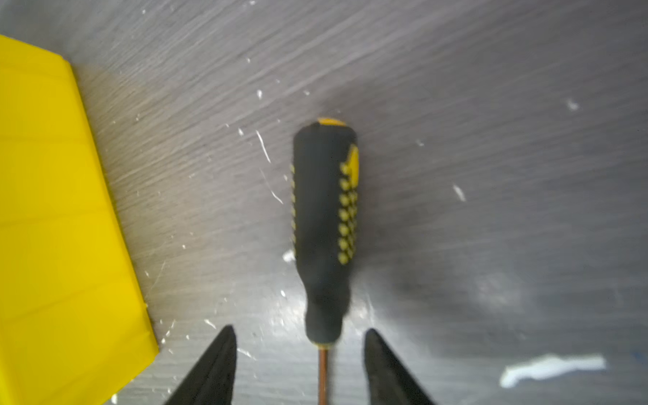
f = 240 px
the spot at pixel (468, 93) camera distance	0.092 m
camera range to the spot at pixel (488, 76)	0.090 m
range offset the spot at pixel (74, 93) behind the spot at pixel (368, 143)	0.054 m
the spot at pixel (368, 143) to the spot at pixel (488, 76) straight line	0.046 m
